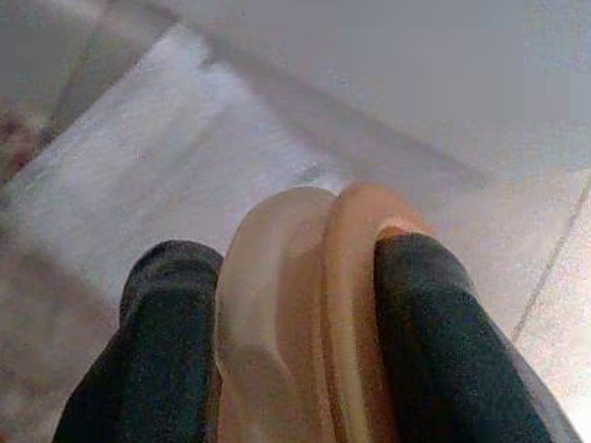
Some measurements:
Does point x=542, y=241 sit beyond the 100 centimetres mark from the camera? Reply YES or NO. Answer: NO
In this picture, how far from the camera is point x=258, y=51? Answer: 63.4 centimetres
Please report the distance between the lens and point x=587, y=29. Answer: 32.8 centimetres
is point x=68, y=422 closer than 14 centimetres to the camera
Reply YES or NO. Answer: YES
